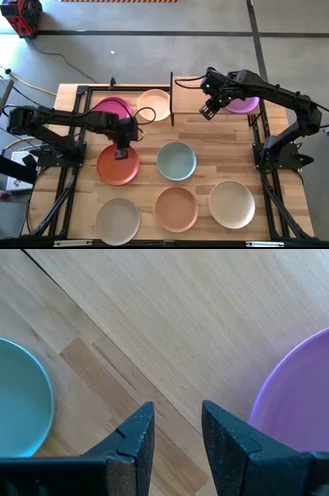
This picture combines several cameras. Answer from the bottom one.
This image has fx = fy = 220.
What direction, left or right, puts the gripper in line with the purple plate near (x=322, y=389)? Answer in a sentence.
The answer is right.
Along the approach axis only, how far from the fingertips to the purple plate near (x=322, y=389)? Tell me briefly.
Approx. 7.4 centimetres.
